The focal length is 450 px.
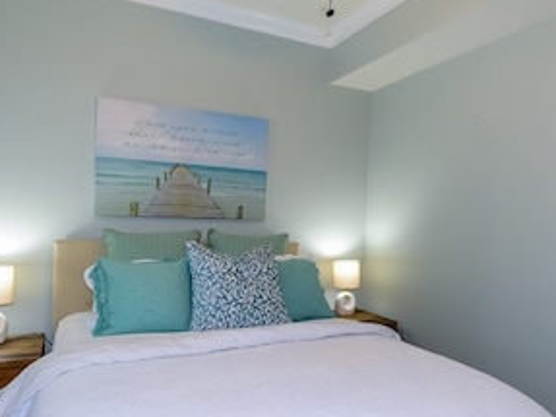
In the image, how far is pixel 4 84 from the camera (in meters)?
2.54

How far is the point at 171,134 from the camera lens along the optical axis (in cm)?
289

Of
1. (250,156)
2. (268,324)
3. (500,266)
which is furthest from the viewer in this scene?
(250,156)

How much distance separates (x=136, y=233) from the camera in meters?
2.64

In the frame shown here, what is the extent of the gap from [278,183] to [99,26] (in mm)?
1434

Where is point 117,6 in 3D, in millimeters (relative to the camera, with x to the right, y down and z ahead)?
(-938, -1158, 2788)

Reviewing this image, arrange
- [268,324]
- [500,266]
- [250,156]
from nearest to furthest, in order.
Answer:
[268,324] < [500,266] < [250,156]

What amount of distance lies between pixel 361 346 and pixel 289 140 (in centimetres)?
181

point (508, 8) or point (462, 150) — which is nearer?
point (508, 8)

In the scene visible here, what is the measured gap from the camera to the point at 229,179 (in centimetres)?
304

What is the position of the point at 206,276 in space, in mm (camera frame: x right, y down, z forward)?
(-336, 334, 2129)

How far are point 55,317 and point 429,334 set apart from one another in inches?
89.4

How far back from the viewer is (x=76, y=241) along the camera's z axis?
259 cm

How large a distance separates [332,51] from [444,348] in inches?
86.3

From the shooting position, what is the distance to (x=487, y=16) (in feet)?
7.57

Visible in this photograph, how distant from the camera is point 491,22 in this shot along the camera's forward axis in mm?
2366

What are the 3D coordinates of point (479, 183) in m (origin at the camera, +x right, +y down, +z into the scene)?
(1.16, -0.13, 2.61)

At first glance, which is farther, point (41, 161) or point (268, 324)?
point (41, 161)

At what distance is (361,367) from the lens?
1.53 m

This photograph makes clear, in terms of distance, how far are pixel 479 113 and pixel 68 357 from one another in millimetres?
2429

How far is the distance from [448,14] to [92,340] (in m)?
2.33

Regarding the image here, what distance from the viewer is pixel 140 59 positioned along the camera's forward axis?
2840mm

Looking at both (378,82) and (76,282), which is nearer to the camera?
(76,282)
